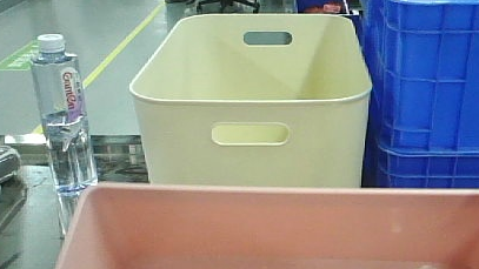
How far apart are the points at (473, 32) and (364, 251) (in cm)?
24.2
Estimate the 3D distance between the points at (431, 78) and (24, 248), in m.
0.557
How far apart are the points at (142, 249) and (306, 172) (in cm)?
19.0
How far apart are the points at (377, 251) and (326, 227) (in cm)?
5.8
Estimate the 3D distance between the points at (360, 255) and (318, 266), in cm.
3.7
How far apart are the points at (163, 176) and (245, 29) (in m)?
0.363
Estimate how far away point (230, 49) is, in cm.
90.1
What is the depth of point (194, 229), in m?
0.463
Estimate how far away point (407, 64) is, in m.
0.576
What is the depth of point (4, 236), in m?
0.769
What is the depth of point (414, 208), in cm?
43.5
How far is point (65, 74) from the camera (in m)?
0.784
